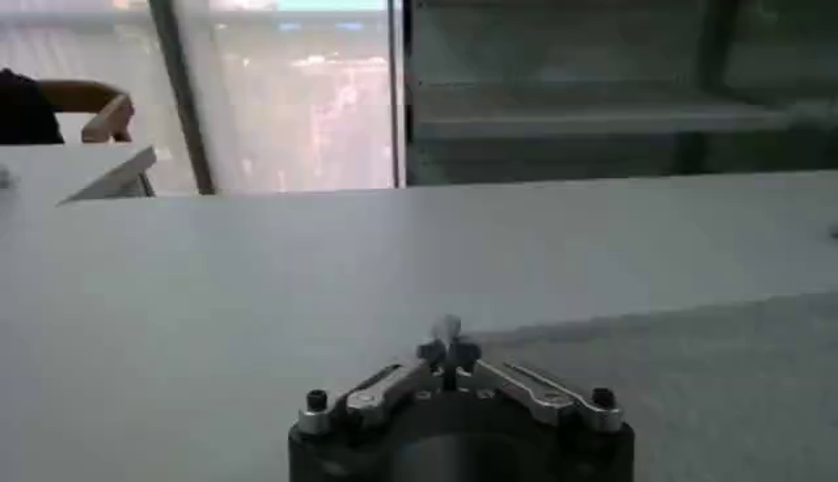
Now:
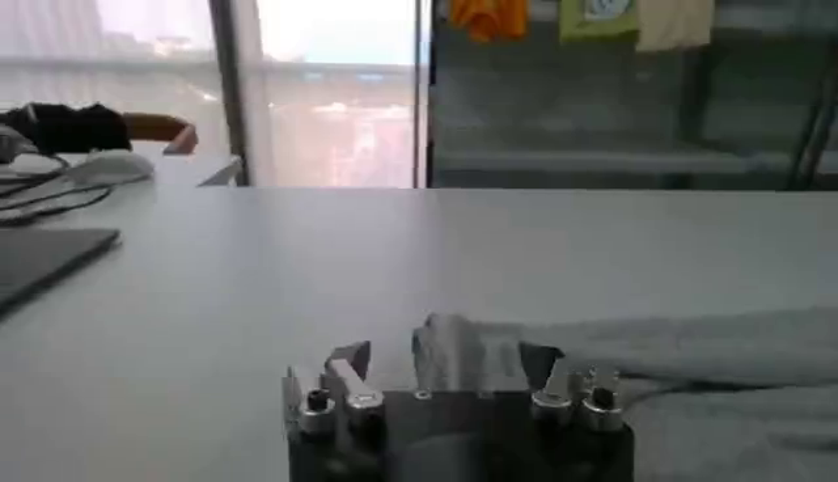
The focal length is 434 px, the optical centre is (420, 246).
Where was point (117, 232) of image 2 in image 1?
out of view
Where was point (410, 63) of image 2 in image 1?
[384, 10]
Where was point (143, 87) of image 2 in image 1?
[65, 47]
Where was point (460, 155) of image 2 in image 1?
[443, 119]
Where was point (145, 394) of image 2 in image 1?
out of view
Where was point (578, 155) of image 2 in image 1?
[585, 115]
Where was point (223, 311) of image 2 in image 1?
out of view
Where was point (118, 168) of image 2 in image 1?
out of view
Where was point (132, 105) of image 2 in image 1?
[56, 70]
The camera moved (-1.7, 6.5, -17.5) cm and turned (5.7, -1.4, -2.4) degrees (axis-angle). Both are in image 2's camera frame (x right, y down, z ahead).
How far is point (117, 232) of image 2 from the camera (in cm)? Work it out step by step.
In image 1: out of view, so can't triangulate
Depth by eye ≈ 40.6 cm
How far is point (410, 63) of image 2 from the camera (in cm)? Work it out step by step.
In image 1: (384, 10)
Lens distortion: small
With the camera's turn undone = (384, 10) rotated by (-5.7, 1.4, 2.4) degrees = (405, 63)
Disparity in x = 405 - 410 = -5 px, too small to triangulate
Depth by eye ≈ 155.7 cm
